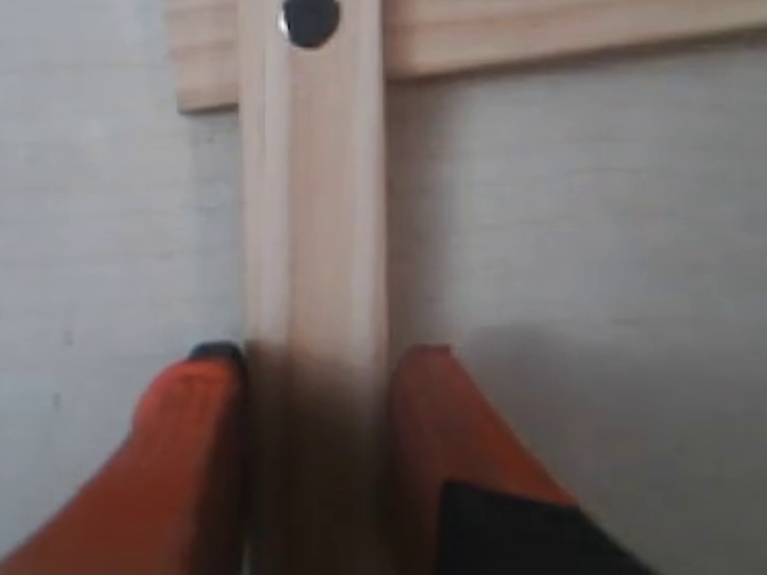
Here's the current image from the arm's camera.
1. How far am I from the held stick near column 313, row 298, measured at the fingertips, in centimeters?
1.9 centimeters
